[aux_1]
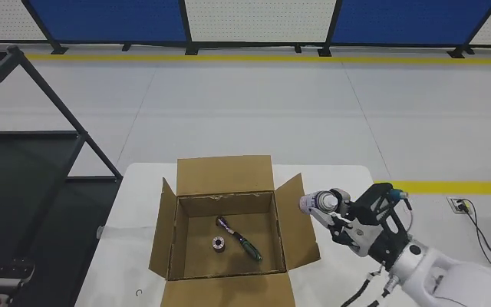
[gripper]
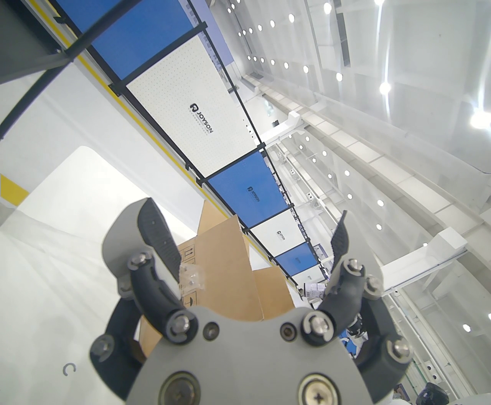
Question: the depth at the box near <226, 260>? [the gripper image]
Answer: 38cm

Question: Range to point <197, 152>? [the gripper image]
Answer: 255cm

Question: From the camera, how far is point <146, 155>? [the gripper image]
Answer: 183cm

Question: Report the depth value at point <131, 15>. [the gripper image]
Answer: 154cm

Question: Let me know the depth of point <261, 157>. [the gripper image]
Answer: 282cm

